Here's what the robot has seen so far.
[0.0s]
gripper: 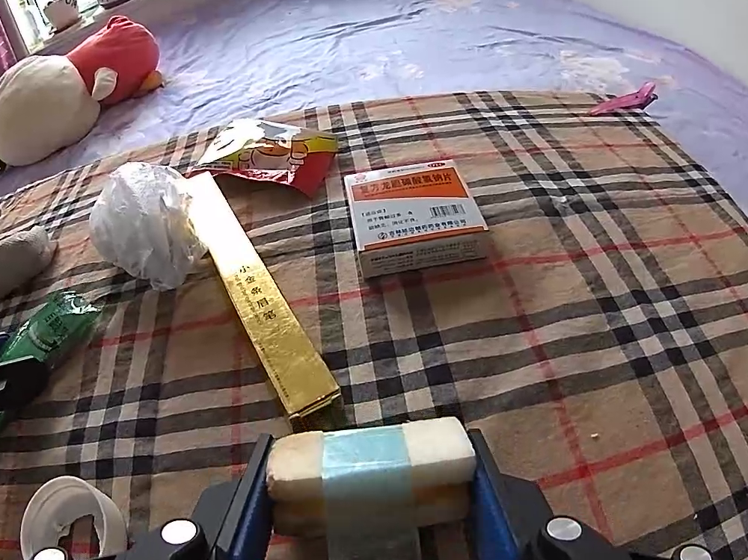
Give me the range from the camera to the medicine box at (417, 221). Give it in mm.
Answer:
Maybe 170 mm.
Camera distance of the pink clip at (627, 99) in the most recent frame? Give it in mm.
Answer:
Depth: 272 mm.
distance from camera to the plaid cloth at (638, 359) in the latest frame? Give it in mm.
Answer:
140 mm or so.
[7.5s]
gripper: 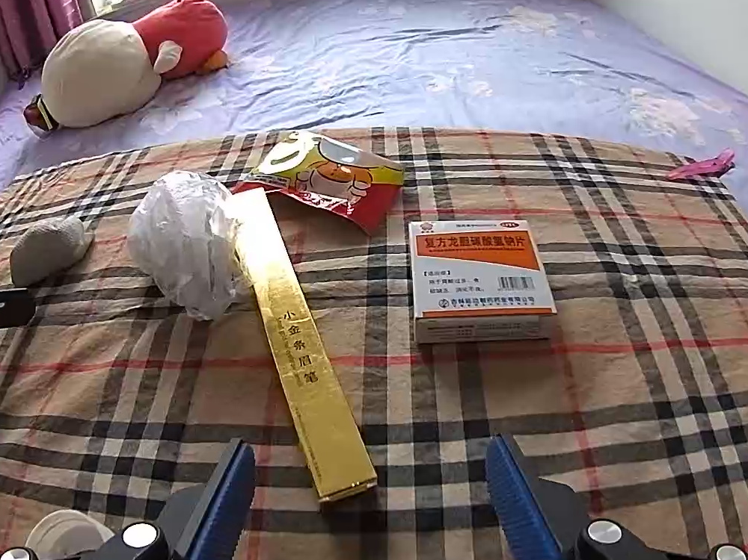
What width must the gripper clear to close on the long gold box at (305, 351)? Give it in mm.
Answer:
Approximately 17 mm.
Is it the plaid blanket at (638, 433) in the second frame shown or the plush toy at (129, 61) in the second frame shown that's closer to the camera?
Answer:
It's the plaid blanket.
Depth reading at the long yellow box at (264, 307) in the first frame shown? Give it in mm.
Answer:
About 155 mm from the camera.
